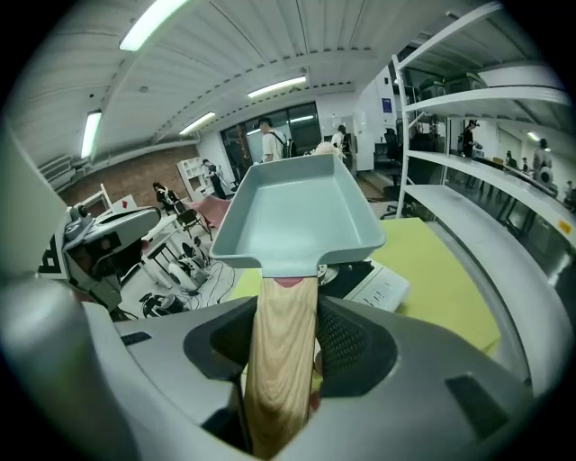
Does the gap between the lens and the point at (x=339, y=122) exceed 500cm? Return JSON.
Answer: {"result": false}
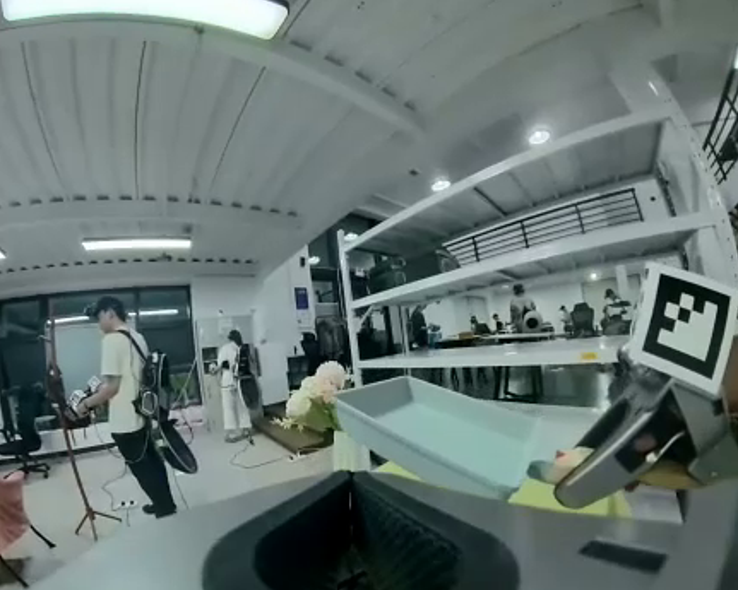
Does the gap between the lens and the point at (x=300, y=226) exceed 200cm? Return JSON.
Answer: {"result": true}
